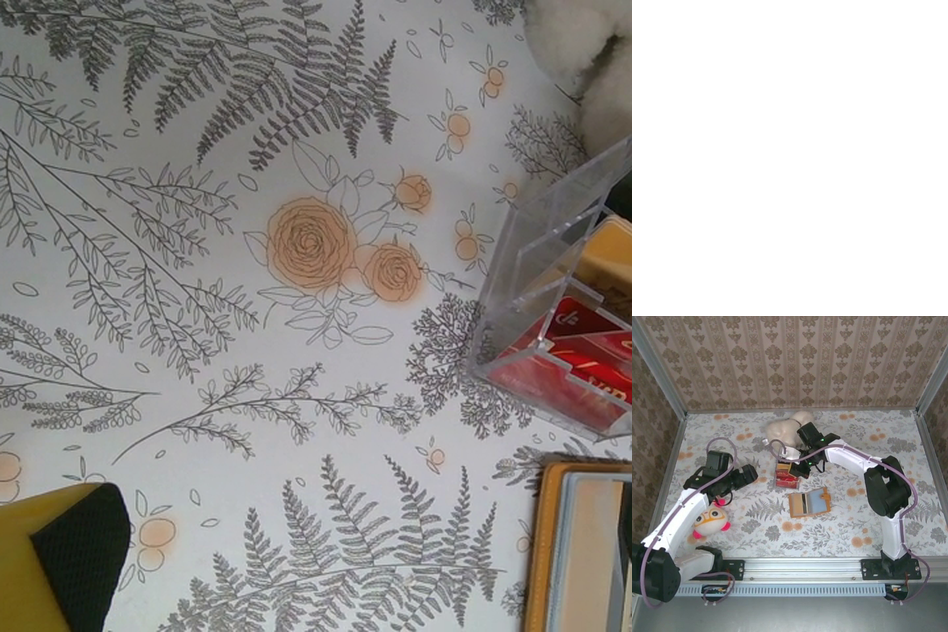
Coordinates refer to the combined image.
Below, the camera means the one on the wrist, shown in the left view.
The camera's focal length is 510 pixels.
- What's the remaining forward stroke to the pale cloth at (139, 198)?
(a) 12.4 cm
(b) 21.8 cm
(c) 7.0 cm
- a
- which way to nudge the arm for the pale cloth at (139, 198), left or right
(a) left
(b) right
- a
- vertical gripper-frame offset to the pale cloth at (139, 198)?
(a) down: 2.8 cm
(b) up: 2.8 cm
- b
